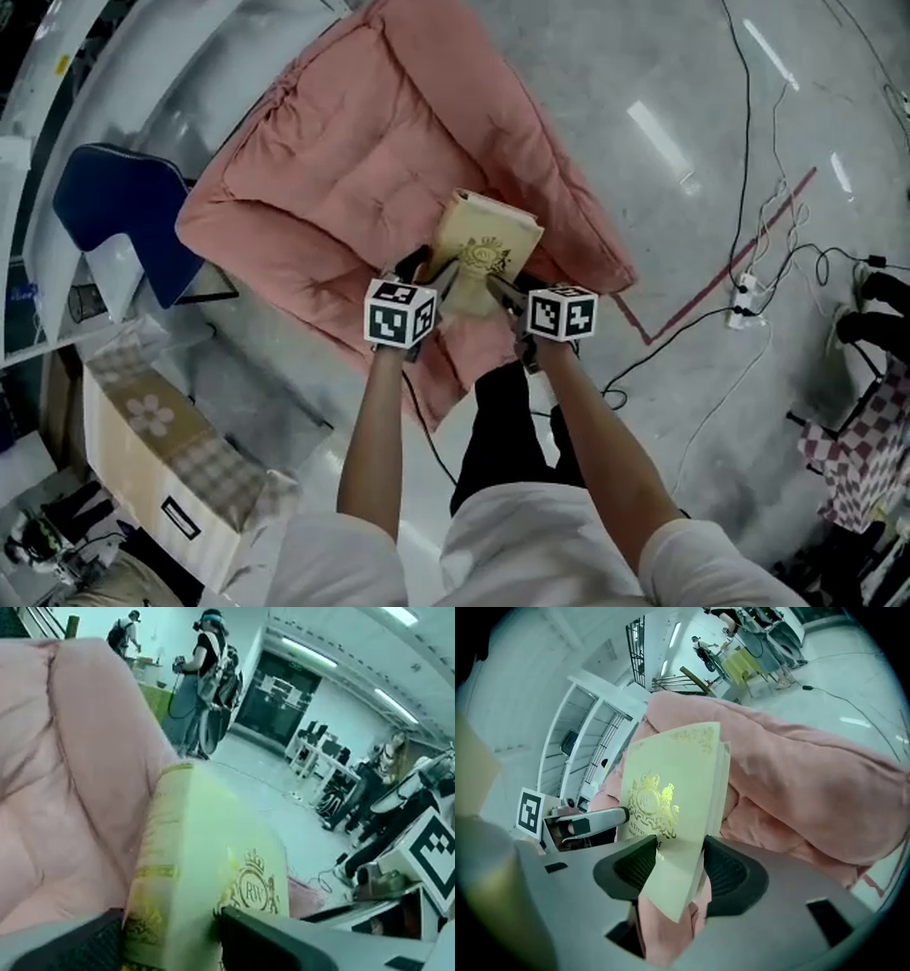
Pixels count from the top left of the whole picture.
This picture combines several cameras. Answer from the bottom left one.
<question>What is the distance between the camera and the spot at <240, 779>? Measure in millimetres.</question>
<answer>Looks like 3106 millimetres.</answer>
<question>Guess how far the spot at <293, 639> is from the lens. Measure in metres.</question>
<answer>Looks like 4.09 metres.</answer>
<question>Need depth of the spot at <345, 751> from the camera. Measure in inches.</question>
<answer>Looks like 209 inches.</answer>
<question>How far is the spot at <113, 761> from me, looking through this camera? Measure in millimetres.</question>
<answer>About 296 millimetres.</answer>
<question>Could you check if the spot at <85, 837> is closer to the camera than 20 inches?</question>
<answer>Yes.</answer>
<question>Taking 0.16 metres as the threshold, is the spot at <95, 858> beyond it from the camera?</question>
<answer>Yes.</answer>
